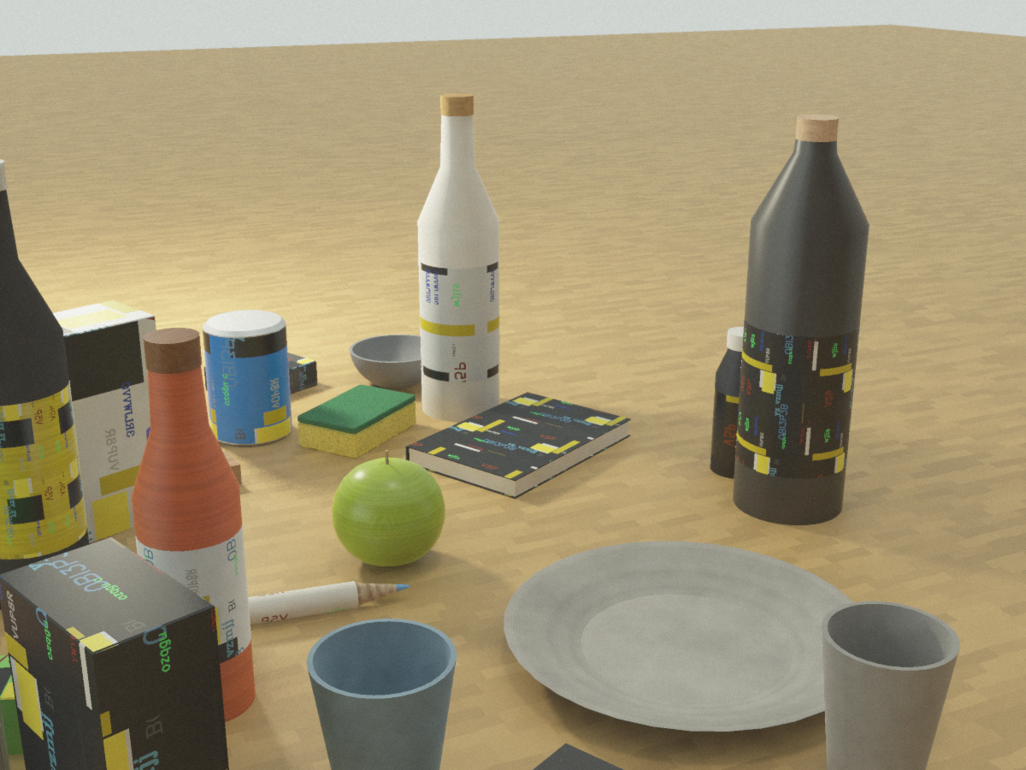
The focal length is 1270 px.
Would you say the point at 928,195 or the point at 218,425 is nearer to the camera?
the point at 218,425

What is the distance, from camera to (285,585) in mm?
907

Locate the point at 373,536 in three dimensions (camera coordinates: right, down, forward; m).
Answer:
(-0.098, 0.106, 0.895)

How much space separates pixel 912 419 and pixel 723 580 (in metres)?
0.41

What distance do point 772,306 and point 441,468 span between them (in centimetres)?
31.9

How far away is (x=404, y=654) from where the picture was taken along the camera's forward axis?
0.70m

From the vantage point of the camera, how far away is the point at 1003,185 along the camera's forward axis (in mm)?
2357

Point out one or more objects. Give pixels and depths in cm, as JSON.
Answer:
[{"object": "can", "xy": [248, 377], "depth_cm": 112.5}]

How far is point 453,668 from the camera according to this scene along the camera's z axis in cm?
65.9

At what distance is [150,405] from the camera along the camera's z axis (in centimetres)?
70.0

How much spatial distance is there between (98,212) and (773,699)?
65.71 inches

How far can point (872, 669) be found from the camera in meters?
0.64

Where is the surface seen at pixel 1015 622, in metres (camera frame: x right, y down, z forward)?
(0.340, 0.160, 0.860)

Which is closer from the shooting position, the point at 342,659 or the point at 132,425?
the point at 342,659

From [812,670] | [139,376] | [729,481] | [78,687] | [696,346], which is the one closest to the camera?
[78,687]

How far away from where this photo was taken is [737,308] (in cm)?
158.0

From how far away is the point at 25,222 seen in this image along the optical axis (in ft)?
6.70

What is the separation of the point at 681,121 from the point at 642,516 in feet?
7.54
